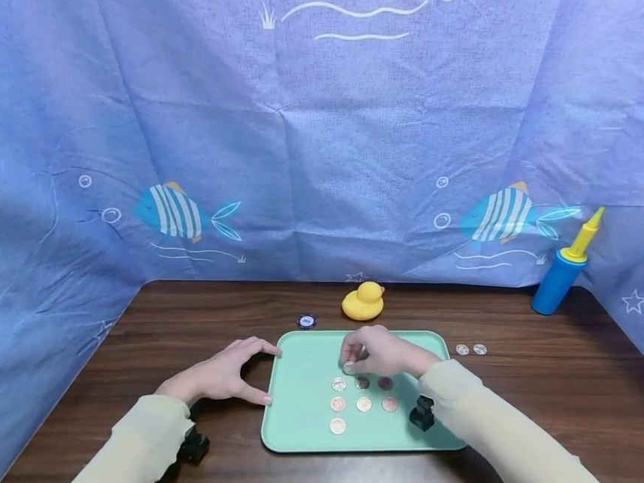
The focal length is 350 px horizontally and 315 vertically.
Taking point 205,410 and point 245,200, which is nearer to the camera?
point 205,410

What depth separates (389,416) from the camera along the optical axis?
523 mm

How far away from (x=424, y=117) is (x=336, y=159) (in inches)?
5.98

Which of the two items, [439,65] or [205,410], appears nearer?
[439,65]

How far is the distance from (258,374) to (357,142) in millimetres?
455

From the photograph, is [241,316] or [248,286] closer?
[241,316]

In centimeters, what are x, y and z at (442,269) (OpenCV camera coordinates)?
(24.9, 6.3, 69.7)

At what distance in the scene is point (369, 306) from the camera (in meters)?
0.678

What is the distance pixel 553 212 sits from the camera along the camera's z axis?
0.617 metres

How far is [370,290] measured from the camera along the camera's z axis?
676mm

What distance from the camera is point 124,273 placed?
2.354 ft

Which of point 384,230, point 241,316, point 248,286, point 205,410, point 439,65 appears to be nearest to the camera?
point 439,65

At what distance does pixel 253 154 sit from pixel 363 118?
0.613ft

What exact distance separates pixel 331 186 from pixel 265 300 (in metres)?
0.320

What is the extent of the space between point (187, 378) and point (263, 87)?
46.5 centimetres

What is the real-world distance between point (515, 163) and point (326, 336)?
48.0 cm

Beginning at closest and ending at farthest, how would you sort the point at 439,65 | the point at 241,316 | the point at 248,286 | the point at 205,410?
the point at 439,65
the point at 205,410
the point at 241,316
the point at 248,286

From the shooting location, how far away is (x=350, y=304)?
685 mm

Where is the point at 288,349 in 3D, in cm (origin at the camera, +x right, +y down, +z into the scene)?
(-5.8, 21.2, 61.9)

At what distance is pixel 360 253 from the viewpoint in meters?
0.685

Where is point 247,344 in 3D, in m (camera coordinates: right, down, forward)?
(-0.119, 0.187, 0.572)

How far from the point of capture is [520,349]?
62.1 cm

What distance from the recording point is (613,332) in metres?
0.649
